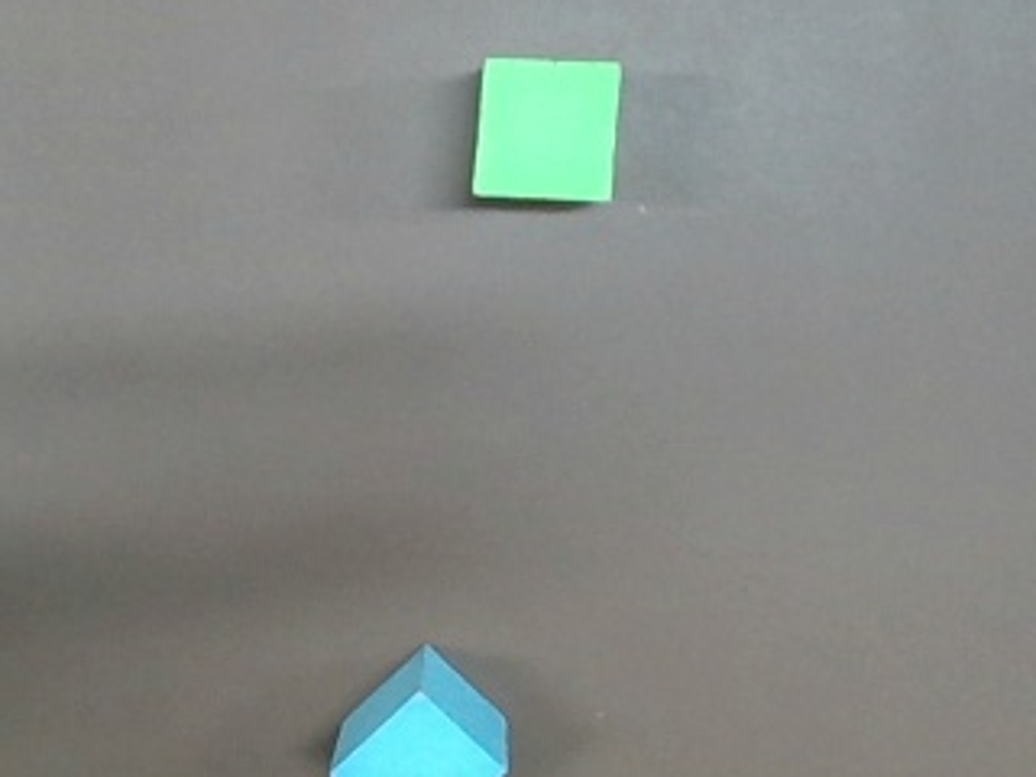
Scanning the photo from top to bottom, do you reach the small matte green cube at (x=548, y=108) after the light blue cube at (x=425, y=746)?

no

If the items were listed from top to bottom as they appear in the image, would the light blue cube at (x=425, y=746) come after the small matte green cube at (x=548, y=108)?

yes

